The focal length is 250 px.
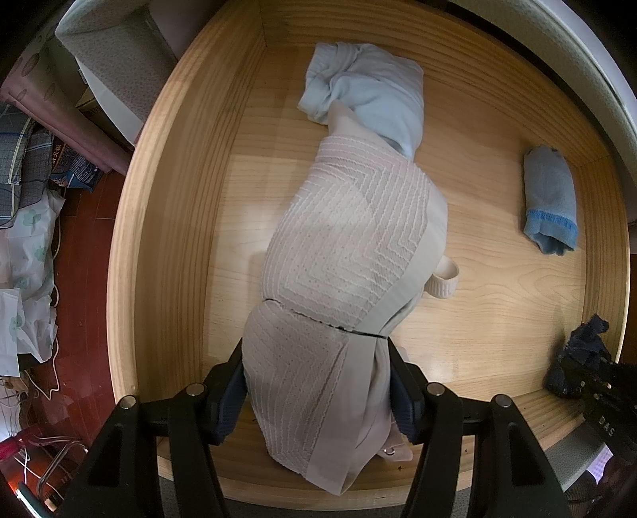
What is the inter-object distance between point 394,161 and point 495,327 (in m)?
0.150

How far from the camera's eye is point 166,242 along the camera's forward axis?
90mm

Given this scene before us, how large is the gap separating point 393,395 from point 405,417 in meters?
0.014

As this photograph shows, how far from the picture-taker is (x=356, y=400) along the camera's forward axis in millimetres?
76

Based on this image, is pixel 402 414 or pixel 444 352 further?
pixel 444 352

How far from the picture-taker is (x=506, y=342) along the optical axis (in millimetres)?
147

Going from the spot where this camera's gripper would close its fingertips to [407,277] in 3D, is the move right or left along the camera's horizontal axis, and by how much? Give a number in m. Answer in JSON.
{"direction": "right", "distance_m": 0.032}

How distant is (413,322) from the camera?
0.466ft

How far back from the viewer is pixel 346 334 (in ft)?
0.263

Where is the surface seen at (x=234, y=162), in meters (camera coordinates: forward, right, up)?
(0.137, -0.050, 0.070)

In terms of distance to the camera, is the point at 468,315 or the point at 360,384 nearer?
the point at 360,384

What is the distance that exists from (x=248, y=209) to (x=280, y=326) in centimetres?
8.1

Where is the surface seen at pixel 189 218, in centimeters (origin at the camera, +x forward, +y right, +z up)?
(10.7, -6.1, 2.7)

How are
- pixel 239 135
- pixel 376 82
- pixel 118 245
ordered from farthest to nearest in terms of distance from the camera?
pixel 239 135, pixel 376 82, pixel 118 245

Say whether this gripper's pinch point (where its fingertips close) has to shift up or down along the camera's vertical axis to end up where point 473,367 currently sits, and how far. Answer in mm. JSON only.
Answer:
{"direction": "down", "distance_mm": 35}

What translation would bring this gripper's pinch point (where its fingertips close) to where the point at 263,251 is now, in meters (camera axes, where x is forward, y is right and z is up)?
(0.007, -0.029, 0.047)

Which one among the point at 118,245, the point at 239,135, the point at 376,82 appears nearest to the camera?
the point at 118,245

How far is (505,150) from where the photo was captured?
5.81 inches

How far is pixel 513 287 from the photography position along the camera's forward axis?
0.147 m

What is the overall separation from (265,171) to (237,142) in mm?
30

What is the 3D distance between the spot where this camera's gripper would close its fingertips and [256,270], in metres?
0.050

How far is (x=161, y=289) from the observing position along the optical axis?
0.090 m

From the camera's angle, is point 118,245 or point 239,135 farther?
point 239,135

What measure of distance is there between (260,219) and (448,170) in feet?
0.437

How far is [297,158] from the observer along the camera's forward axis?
139mm

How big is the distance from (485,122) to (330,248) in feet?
0.670

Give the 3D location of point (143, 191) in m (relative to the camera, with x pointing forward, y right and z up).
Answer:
(0.068, -0.061, 0.030)
